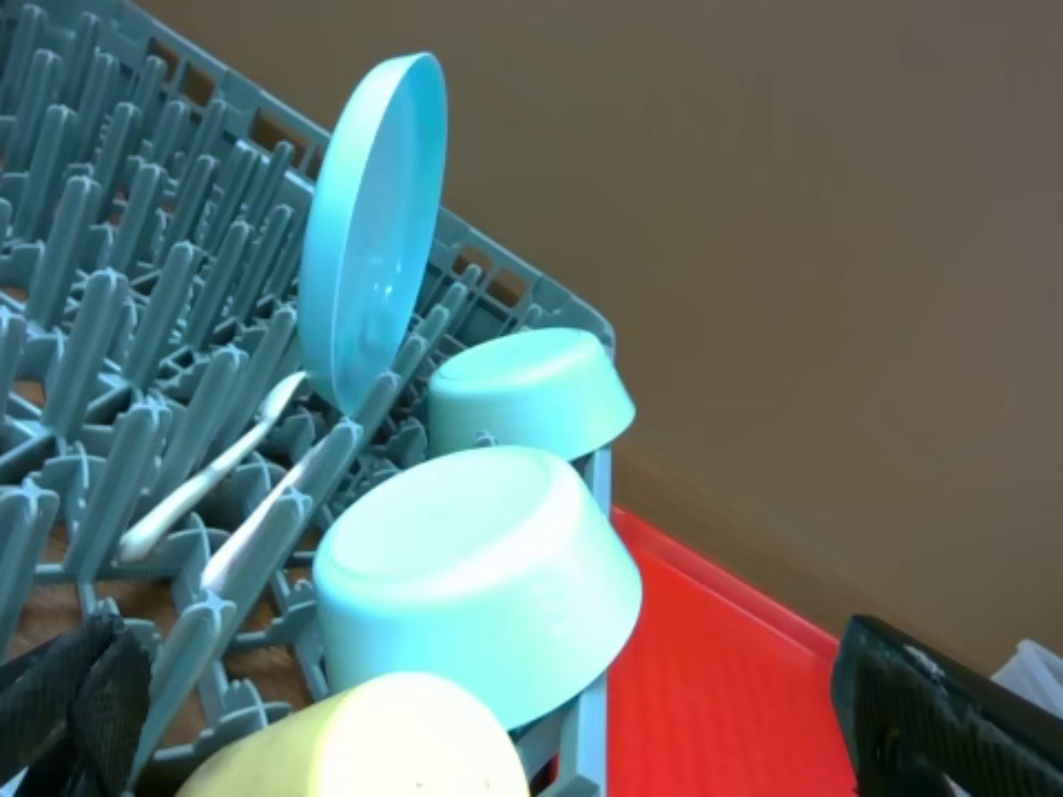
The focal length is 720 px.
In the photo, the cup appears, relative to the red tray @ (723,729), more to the left.
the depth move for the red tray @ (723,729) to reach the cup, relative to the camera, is closer
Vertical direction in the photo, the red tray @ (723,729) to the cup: up.
